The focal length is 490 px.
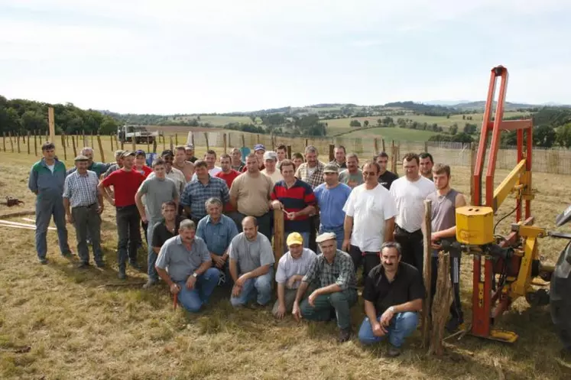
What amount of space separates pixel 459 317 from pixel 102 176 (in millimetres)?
6296

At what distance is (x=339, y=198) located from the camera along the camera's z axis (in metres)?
5.75

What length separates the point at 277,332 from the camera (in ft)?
16.6

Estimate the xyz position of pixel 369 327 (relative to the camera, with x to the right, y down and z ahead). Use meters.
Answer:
(0.80, 1.31, 4.62)

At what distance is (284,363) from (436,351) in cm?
136

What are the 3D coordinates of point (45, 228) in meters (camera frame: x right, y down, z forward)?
(-3.68, 0.60, 7.46)

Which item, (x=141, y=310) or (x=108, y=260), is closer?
(x=141, y=310)

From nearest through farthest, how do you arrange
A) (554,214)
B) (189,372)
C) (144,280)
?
(189,372) → (144,280) → (554,214)

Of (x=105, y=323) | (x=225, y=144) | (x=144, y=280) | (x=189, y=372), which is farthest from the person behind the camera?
(x=225, y=144)

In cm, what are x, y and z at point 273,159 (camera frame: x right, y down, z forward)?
(-17, -42, 674)

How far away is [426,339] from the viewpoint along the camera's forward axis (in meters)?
4.49

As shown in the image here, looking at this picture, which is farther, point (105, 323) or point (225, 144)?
point (225, 144)

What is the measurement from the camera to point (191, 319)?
540 centimetres

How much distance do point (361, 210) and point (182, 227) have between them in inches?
81.0

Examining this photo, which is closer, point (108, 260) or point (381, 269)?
point (381, 269)

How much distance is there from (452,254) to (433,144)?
31.0 metres

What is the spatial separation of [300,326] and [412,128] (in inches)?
2908

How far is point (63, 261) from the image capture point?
24.4 feet

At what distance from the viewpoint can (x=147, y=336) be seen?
498cm

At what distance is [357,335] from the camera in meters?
4.86

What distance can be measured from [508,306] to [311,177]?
9.97ft

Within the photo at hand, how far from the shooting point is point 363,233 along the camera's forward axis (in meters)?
5.20

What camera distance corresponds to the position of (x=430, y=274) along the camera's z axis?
4.42 metres
